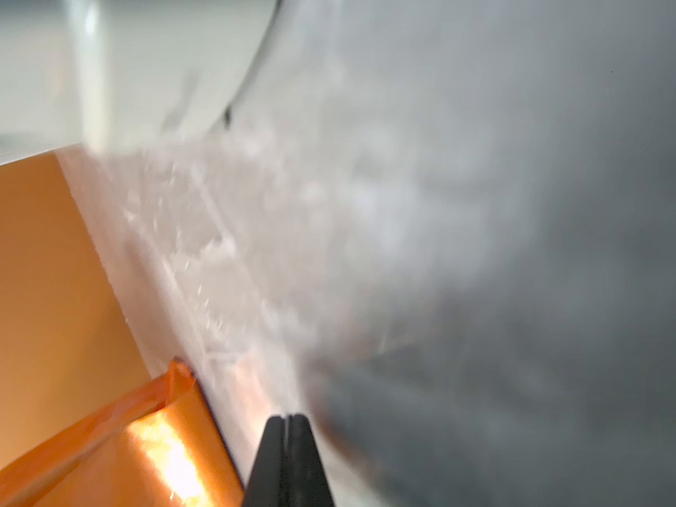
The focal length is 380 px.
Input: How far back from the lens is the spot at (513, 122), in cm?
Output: 3.5
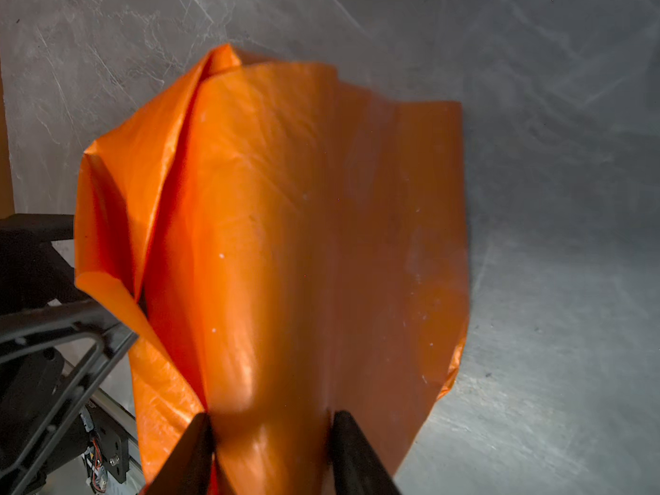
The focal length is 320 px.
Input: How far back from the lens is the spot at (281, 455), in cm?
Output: 6.9
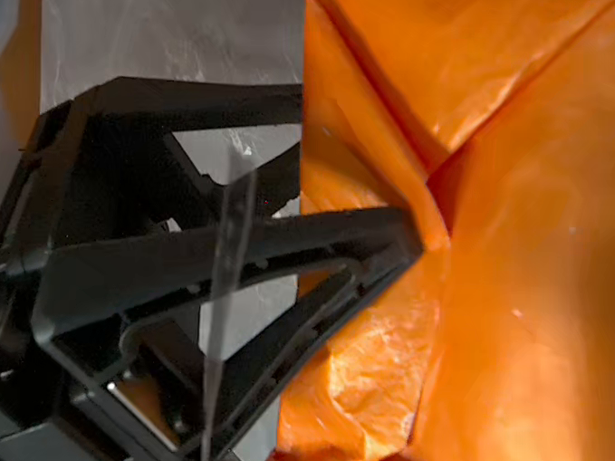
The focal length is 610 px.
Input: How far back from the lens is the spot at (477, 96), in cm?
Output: 11.7
